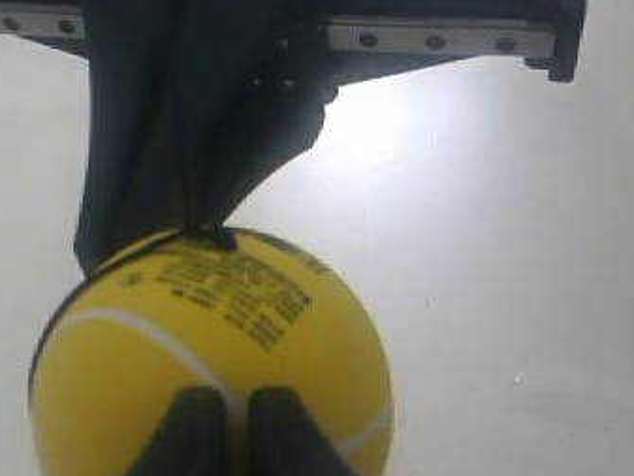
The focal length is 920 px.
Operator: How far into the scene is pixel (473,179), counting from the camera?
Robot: Depth: 21.5 inches.
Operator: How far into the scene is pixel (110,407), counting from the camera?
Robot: Depth: 5.0 inches.
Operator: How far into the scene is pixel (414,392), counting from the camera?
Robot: Depth: 16.2 inches.
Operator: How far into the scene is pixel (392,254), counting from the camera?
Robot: Depth: 19.3 inches.
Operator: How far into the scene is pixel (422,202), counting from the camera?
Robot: Depth: 20.7 inches.
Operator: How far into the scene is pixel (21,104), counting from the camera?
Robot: Depth: 24.9 inches.
